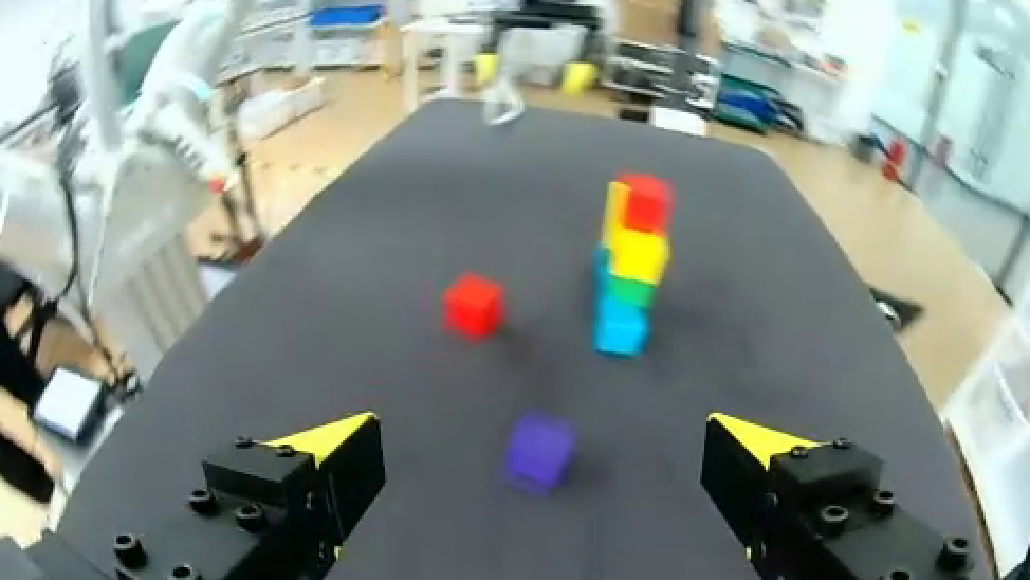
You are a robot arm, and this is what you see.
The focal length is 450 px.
Input: The arm nudges the yellow cube @ <637, 252> directly toward the red cube @ <472, 301>. In which image direction does the yellow cube @ <637, 252> move, left or right?
a) right
b) left
Output: b
Input: If the picture were mirrored vertically, on which side of the yellow cube @ <637, 252> would the red cube @ <472, 301> show up, left or right?
a) left
b) right
Output: a
